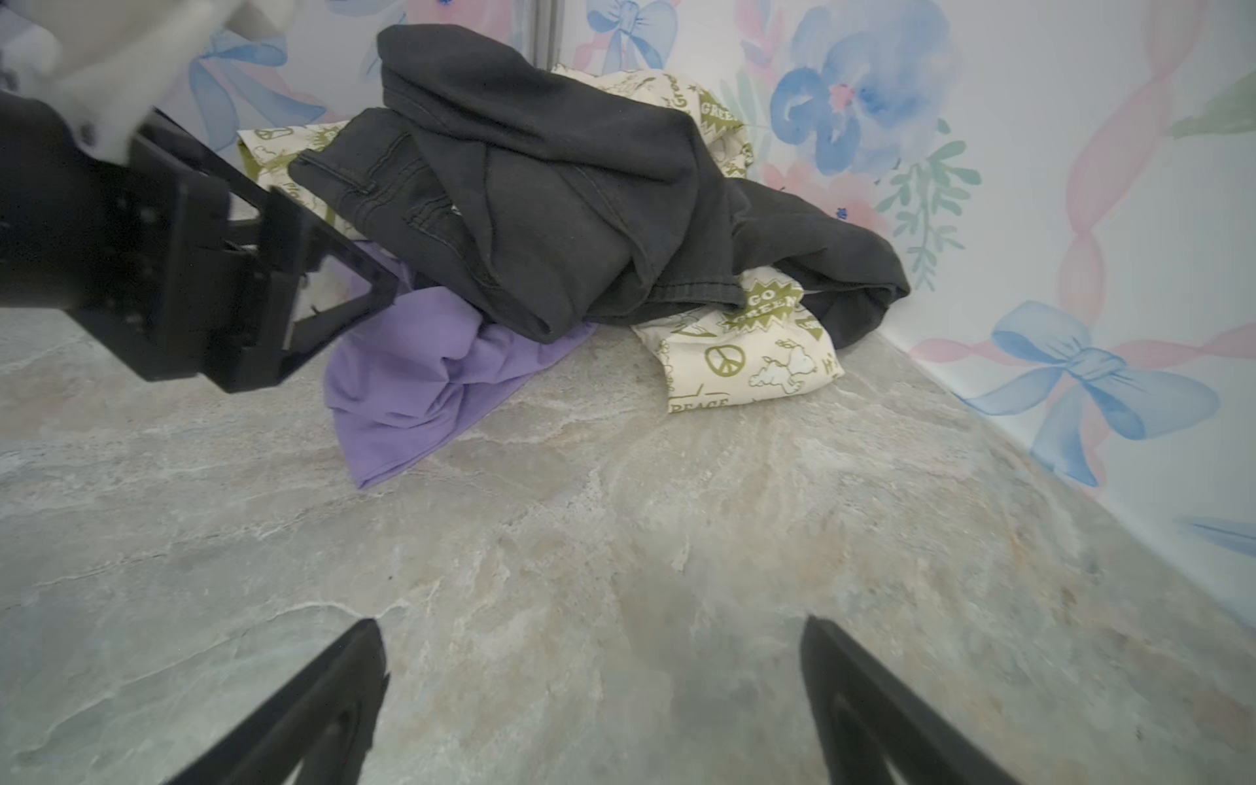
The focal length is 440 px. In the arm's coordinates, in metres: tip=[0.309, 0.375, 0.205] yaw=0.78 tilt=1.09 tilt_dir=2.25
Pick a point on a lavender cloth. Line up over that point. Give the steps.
Lavender cloth: at (425, 369)
Spot straight below the gripper: (529, 692)
Error right in the image ~ -0.080 m
Error up in the image ~ 0.155 m
Image right, in the arm's axes = (cos(yaw), sin(yaw)) = (cos(0.78), sin(0.78)) = (0.711, 0.703)
Image up, in the arm's axes = (-sin(yaw), cos(yaw)) = (-0.703, 0.711)
Move = error right * image right + error up * image up = -0.080 * (0.711, 0.703) + 0.155 * (-0.703, 0.711) = (-0.166, 0.054) m
New position = tip + move = (0.309, 0.375) + (-0.166, 0.054) = (0.143, 0.429) m
Distance to move = sqrt((-0.166)**2 + 0.054**2) = 0.175 m
Lined up before moving (within 0.02 m)? 0.175 >= 0.02, so no
